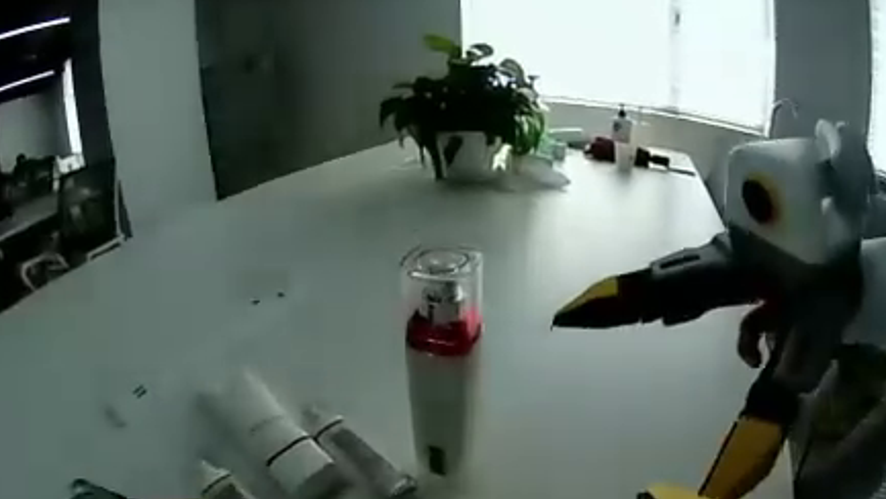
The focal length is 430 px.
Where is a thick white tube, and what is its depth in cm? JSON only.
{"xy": [262, 430], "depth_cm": 30.3}
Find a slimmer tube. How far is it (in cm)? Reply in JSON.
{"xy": [363, 457], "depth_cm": 28.0}
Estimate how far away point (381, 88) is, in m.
2.561
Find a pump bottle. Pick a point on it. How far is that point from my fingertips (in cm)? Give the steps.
Where the fingertips would meet: pixel (421, 469), depth ~ 12.4 cm
Pump bottle: pixel (440, 358), depth ~ 23.1 cm
Forward = object depth - fingertip depth = 23.1 - 12.4 = 10.7 cm
Right of the fingertips ~ 0.9 cm
Down from the fingertips ~ -2.0 cm
Total distance = sqrt(forward**2 + right**2 + down**2) = sqrt(10.7**2 + 0.9**2 + (-2.0)**2) = 10.9 cm
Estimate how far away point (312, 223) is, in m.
0.790
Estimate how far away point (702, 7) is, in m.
1.513
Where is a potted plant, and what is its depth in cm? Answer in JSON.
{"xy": [469, 119], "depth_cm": 89.7}
